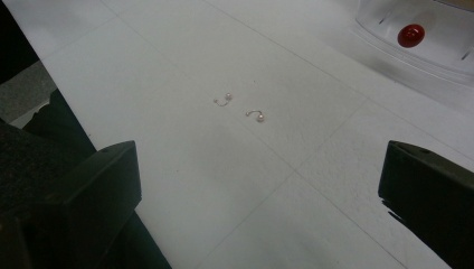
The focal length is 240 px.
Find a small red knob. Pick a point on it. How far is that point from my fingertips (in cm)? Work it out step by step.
Where the fingertips would meet: at (255, 148), depth ≈ 11.2 cm
Small red knob: at (410, 35), depth ≈ 18.6 cm
Forward = object depth - fingertip depth = 18.6 - 11.2 = 7.4 cm
Right of the fingertips ≈ 12.6 cm
Down from the fingertips ≈ -8.3 cm
Straight-line distance = √(forward² + right² + down²) = √(7.4² + 12.6² + (-8.3)²) = 16.8 cm
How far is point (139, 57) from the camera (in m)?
0.270
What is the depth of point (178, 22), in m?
0.292
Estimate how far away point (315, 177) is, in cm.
17.8
